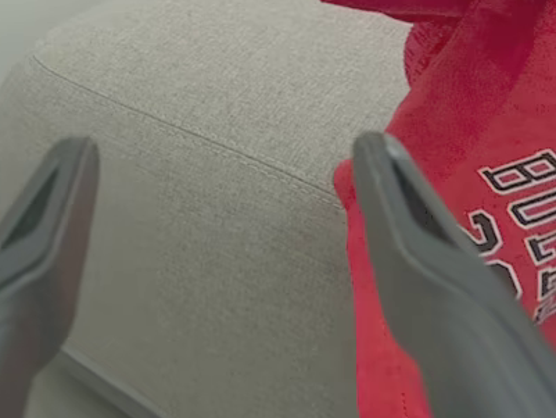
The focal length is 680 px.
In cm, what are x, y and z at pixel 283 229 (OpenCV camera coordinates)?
(0.3, 1.1, 37.2)

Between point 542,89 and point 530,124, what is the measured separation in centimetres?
1.2

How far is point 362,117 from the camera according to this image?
1.277 feet

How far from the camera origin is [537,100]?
225 millimetres

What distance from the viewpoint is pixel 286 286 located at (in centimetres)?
37.6

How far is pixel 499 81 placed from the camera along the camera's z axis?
236 mm

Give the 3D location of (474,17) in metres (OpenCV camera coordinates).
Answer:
(0.068, -0.065, 0.226)

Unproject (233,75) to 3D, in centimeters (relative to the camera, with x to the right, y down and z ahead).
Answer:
(-2.8, -8.5, 42.2)

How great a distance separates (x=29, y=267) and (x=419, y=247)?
1.84 inches

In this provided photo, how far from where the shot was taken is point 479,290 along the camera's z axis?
76 mm

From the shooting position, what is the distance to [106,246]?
0.44m

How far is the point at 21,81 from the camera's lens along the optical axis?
47.1 centimetres

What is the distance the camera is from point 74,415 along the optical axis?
2.062 ft

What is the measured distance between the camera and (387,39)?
0.45m
